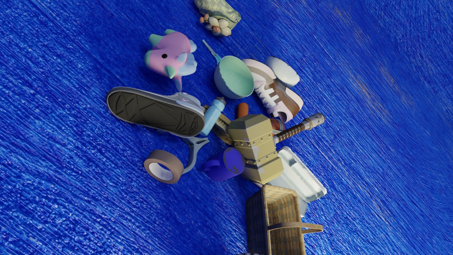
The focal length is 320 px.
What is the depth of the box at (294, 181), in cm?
105.3
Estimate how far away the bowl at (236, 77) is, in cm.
108.8
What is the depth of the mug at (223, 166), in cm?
91.8
